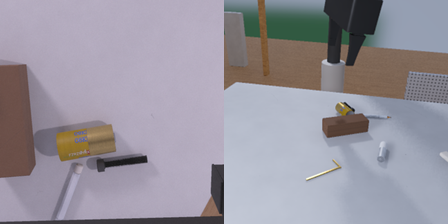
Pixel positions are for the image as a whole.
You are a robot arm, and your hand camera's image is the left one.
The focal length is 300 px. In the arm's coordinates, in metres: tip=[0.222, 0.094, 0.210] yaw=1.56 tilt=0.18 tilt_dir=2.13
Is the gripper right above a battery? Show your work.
Battery: at (86, 142)
Where the gripper would land: (97, 120)
Error right in the image ≈ -0.011 m
Error up in the image ≈ -0.014 m
Image right, in the arm's axes = (cos(yaw), sin(yaw)) = (cos(1.56), sin(1.56)) = (0.011, 1.000)
Image up, in the arm's axes = (-sin(yaw), cos(yaw)) = (-1.000, 0.011)
Move = error right · image right + error up · image up = -0.011 · (0.011, 1.000) + (-0.014) · (-1.000, 0.011) = (0.014, -0.011) m
Goal = tip + move = (0.222, 0.094) + (0.014, -0.011) = (0.236, 0.083) m
Distance to move = √(0.014² + (-0.011)²) = 0.018 m
Lined up (within 0.02 m)? 0.018 < 0.02, so yes
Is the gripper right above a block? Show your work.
Block: at (11, 122)
Where the gripper would land: (97, 120)
Error right in the image ≈ -0.070 m
Error up in the image ≈ 0.008 m
Image right, in the arm's axes = (cos(yaw), sin(yaw)) = (cos(1.56), sin(1.56)) = (0.011, 1.000)
Image up, in the arm's axes = (-sin(yaw), cos(yaw)) = (-1.000, 0.011)
Move = error right · image right + error up · image up = -0.070 · (0.011, 1.000) + 0.008 · (-1.000, 0.011) = (-0.009, -0.070) m
Goal = tip + move = (0.222, 0.094) + (-0.009, -0.070) = (0.213, 0.024) m
Distance to move = √((-0.009)² + (-0.070)²) = 0.071 m
Lined up (within 0.02 m)? 0.071 ≥ 0.02, so no
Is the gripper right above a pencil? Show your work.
Pencil: at (69, 192)
Where the gripper would land: (97, 120)
Error right in the image ≈ -0.030 m
Error up in the image ≈ -0.067 m
Image right, in the arm's axes = (cos(yaw), sin(yaw)) = (cos(1.56), sin(1.56)) = (0.011, 1.000)
Image up, in the arm's axes = (-sin(yaw), cos(yaw)) = (-1.000, 0.011)
Move = error right · image right + error up · image up = -0.030 · (0.011, 1.000) + (-0.067) · (-1.000, 0.011) = (0.067, -0.031) m
Goal = tip + move = (0.222, 0.094) + (0.067, -0.031) = (0.289, 0.063) m
Distance to move = √(0.067² + (-0.031)²) = 0.074 m
Lined up (within 0.02 m)? 0.074 ≥ 0.02, so no
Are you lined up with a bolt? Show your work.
Bolt: at (120, 162)
Where the gripper would land: (97, 120)
Error right in the image ≈ 0.019 m
Error up in the image ≈ -0.041 m
Image right, in the arm's axes = (cos(yaw), sin(yaw)) = (cos(1.56), sin(1.56)) = (0.011, 1.000)
Image up, in the arm's axes = (-sin(yaw), cos(yaw)) = (-1.000, 0.011)
Move = error right · image right + error up · image up = 0.019 · (0.011, 1.000) + (-0.041) · (-1.000, 0.011) = (0.041, 0.019) m
Goal = tip + move = (0.222, 0.094) + (0.041, 0.019) = (0.263, 0.113) m
Distance to move = √(0.041² + 0.019²) = 0.045 m
Lined up (within 0.02 m)? 0.045 ≥ 0.02, so no
